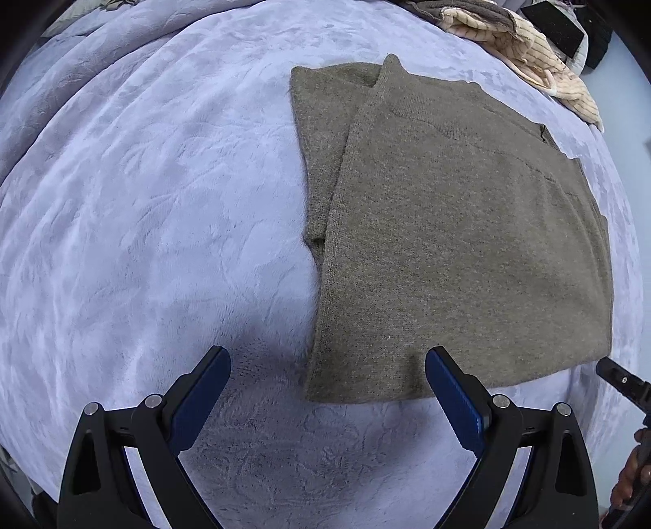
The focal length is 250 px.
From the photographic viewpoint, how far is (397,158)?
0.151 metres

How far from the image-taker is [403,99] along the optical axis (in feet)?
0.535

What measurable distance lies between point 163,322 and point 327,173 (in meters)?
0.127

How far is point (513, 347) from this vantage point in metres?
0.140

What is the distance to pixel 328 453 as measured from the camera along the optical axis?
11.1 cm

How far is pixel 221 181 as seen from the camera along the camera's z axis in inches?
5.27

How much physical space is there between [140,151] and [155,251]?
0.273 feet

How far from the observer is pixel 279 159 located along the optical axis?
0.466 feet

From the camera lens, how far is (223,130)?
140mm

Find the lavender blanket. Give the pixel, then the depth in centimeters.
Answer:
(163, 202), 12.5 centimeters

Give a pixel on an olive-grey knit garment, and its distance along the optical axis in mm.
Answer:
(456, 227), 148 mm

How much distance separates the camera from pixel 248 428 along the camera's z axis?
0.113m

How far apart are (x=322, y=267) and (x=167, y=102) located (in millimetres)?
186

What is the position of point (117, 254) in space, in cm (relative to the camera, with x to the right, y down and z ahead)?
(-13.0, -1.4, 11.5)

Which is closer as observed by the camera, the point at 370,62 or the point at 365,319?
the point at 365,319

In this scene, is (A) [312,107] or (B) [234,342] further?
(A) [312,107]

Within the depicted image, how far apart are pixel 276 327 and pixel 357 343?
0.139 feet

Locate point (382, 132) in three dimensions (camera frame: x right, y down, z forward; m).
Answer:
(0.039, -0.102, 0.153)
